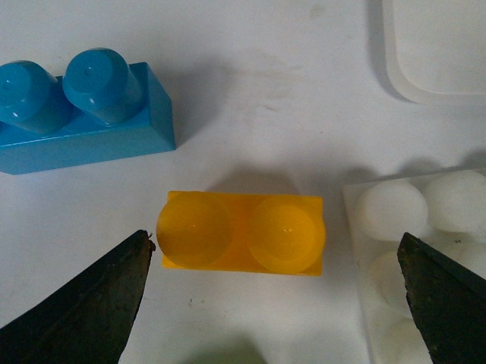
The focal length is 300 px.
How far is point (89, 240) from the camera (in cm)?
16.3
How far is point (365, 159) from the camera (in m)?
0.168
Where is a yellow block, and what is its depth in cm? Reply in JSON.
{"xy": [208, 230], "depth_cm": 10.4}
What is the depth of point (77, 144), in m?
0.142
